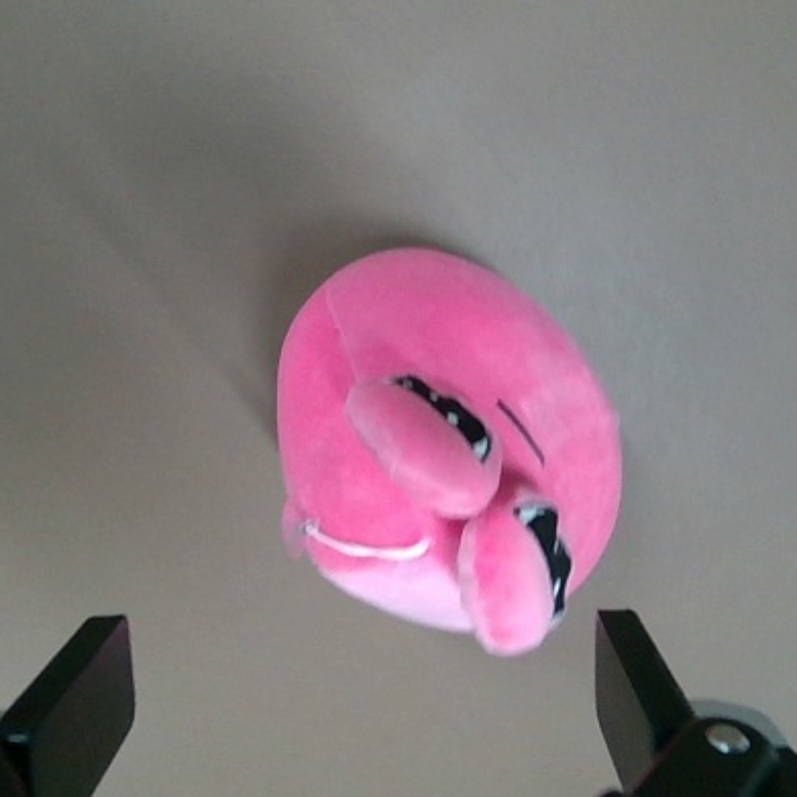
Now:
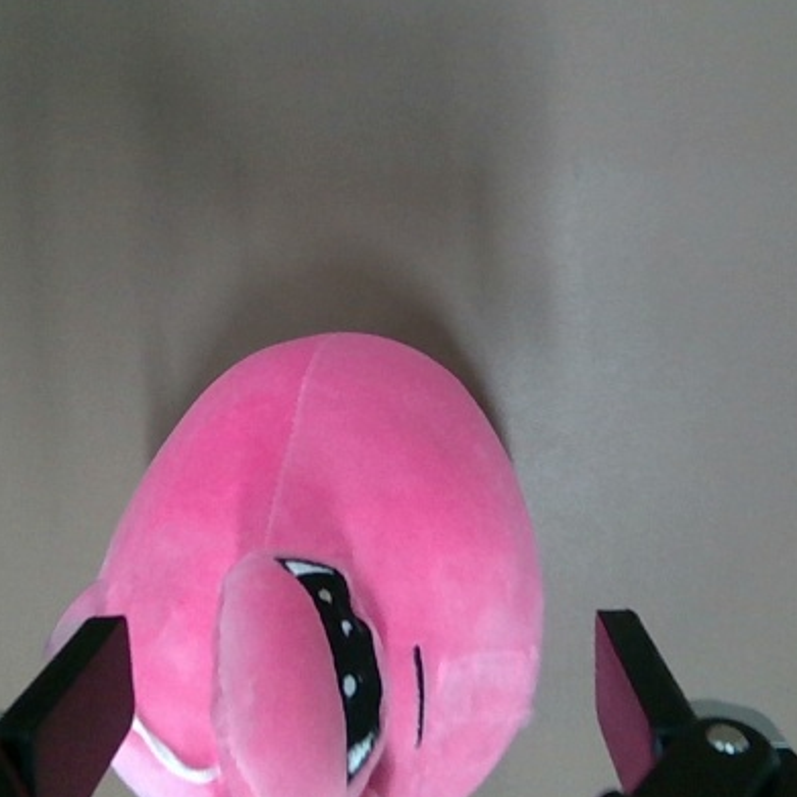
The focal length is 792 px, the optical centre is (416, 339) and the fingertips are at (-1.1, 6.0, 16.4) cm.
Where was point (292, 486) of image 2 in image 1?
[359, 357]
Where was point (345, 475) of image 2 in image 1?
[386, 329]
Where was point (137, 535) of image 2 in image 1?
[293, 454]
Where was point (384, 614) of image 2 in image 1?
[461, 390]
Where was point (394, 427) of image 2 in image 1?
[399, 289]
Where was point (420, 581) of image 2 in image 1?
[474, 362]
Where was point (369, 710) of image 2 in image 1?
[475, 428]
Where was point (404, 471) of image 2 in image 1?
[419, 306]
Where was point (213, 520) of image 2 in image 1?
[328, 409]
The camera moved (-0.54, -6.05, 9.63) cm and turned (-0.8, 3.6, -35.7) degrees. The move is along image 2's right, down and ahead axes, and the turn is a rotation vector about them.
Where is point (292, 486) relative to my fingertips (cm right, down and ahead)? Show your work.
Match in image 1: (359, 357)
Lens distortion: small
Corrected for the turn = (359, 357) rotated by (0.8, -3.6, 35.7) degrees = (315, 295)
Parallax in y = 295 - 486 = -191 px
Pixels from centre = 295 - 339 = -44 px
Depth = (focal length · move down - pixels from centre · move ahead) / parallax = (792 · (-6.05) - (-44) · 9.63) / (-191) = (-4791.6 - (-423.72)) / (-191) = -4367.88 / (-191) = 22.9 cm
Right of the camera = (x - centre x) · depth / focal length = (292 - 416) · 22.9 / 792 = -3.6 cm
Down from the camera = (y - centre y) · depth / focal length = (486 - 339) · 22.9 / 792 = 4.3 cm
From the fingertips = (right, down, depth) - fingertips = (-3.6, 4.3, 22.9) - (-1.1, 6.0, 16.4) = (-2.5, -1.7, 6.5) cm
Would closing now pinch that exact spot? no
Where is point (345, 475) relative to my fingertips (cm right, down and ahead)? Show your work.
Match in image 1: (386, 329)
Lens distortion: small
Corrected for the turn = (386, 329) rotated by (0.8, -3.6, 35.7) degrees = (354, 288)
Parallax in y = 288 - 475 = -187 px
Pixels from centre = 288 - 339 = -51 px
Depth = (focal length · move down - pixels from centre · move ahead) / parallax = (792 · (-6.05) - (-51) · 9.63) / (-187) = (-4791.6 - (-491.13)) / (-187) = -4300.47 / (-187) = 23.0 cm
Right of the camera = (x - centre x) · depth / focal length = (345 - 416) · 23.0 / 792 = -2.1 cm
Down from the camera = (y - centre y) · depth / focal length = (475 - 339) · 23.0 / 792 = 3.9 cm
From the fingertips = (right, down, depth) - fingertips = (-2.1, 3.9, 23.0) - (-1.1, 6.0, 16.4) = (-1.0, -2.1, 6.6) cm
Would closing now pinch that exact spot? no
